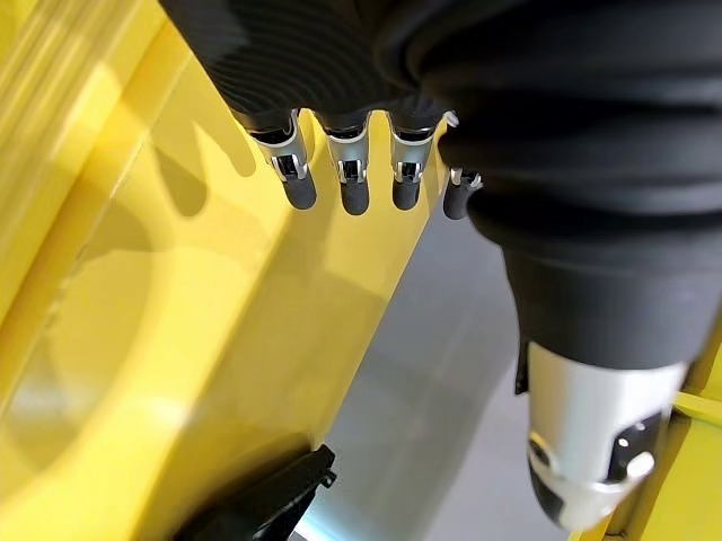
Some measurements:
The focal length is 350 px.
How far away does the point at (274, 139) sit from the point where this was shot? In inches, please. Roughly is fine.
That's 5 in.
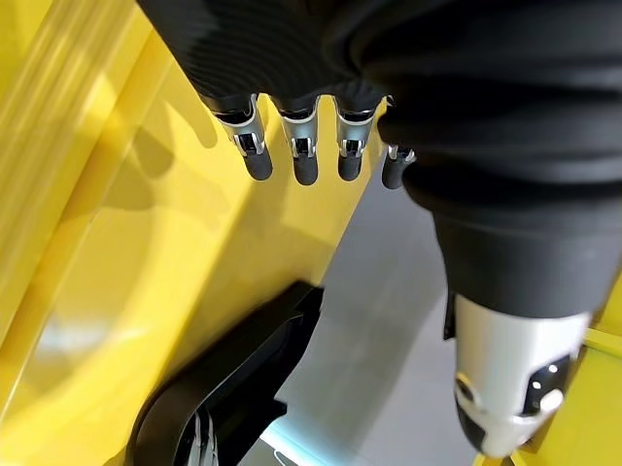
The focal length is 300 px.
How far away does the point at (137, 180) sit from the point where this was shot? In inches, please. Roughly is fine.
That's 6 in.
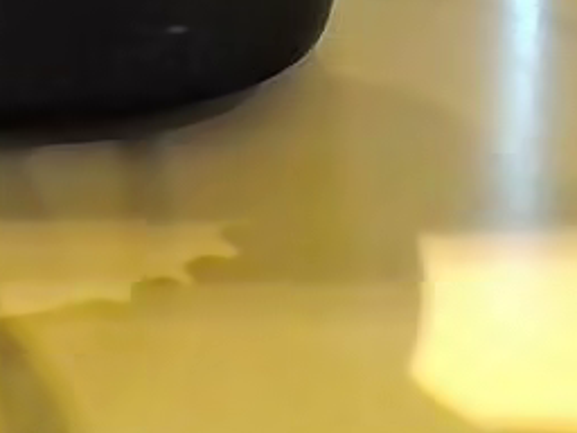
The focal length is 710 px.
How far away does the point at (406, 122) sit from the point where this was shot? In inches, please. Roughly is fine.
That's 6 in.
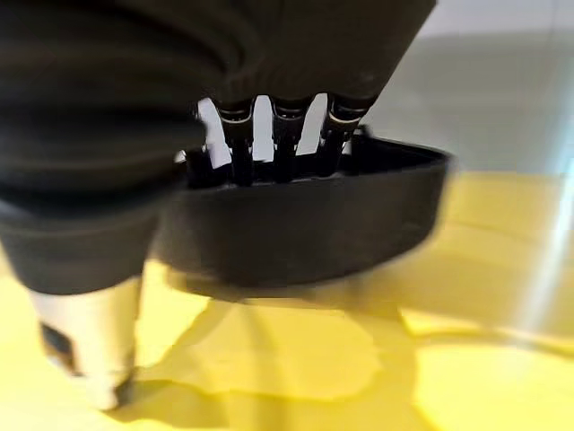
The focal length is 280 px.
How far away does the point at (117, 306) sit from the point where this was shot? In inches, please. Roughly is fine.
That's 4 in.
